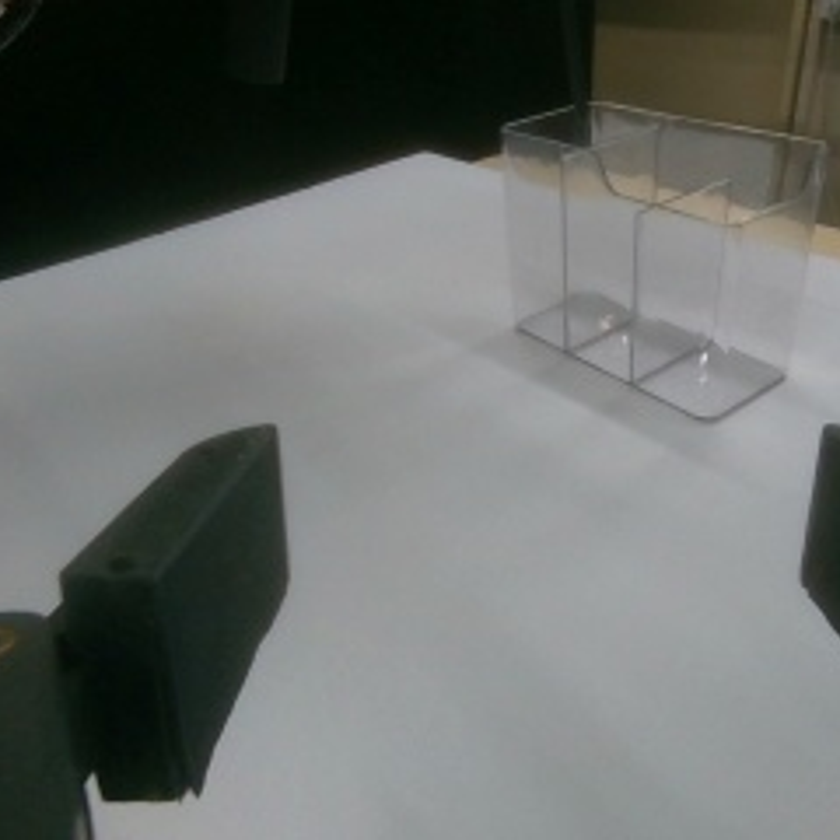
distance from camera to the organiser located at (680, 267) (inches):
11.3
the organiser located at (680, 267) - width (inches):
5.3
